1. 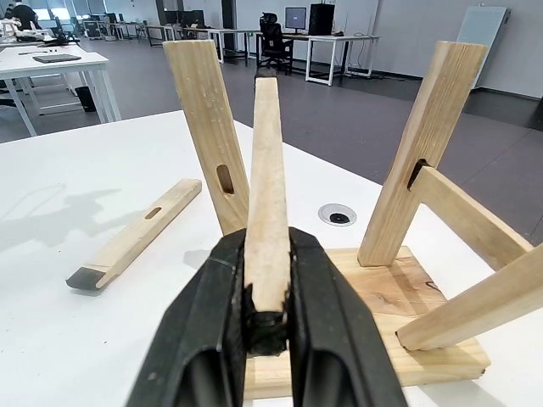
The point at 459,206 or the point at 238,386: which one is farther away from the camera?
the point at 459,206
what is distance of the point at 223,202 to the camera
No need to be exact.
about 23 cm
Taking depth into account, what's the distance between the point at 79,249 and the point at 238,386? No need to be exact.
about 36 cm
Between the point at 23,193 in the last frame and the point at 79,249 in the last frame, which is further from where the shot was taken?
the point at 23,193 in the last frame
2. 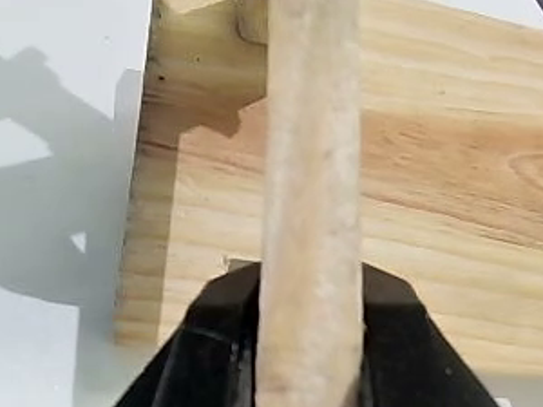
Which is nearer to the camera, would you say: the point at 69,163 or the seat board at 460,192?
the seat board at 460,192
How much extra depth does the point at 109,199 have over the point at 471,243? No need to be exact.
about 4 cm
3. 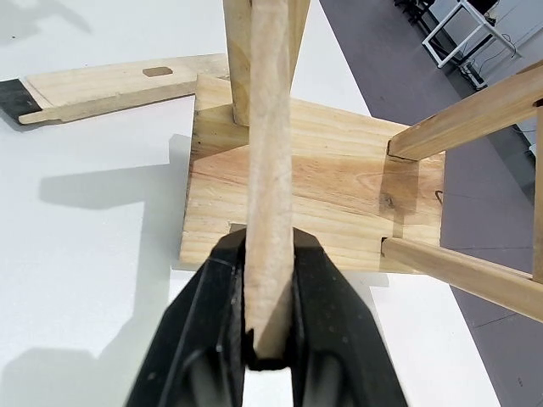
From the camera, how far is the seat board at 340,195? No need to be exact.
about 18 cm
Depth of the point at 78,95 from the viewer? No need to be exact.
about 20 cm
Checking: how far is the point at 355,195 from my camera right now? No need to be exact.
about 19 cm
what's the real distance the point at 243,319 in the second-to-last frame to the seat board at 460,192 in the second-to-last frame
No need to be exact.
about 14 cm
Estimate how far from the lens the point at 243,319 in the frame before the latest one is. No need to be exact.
about 7 cm
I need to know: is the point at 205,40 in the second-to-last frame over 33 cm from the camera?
no
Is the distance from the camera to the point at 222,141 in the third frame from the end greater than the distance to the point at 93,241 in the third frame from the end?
no
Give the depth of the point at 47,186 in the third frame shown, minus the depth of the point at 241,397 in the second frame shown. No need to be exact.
12 cm
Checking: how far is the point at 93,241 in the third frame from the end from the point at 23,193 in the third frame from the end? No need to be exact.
about 22 cm
